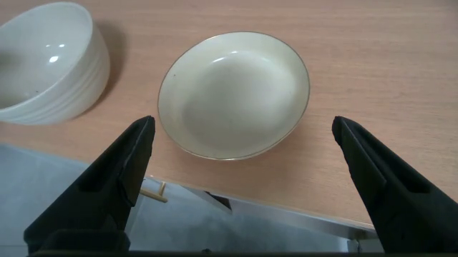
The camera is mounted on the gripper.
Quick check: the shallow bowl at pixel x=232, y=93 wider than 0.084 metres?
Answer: Yep
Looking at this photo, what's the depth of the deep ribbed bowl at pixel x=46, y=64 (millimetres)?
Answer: Approximately 291 millimetres.
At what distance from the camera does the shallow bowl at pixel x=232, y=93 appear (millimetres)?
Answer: About 253 millimetres.
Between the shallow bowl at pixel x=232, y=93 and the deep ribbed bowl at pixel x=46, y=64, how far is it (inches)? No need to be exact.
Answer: It's about 9 inches.
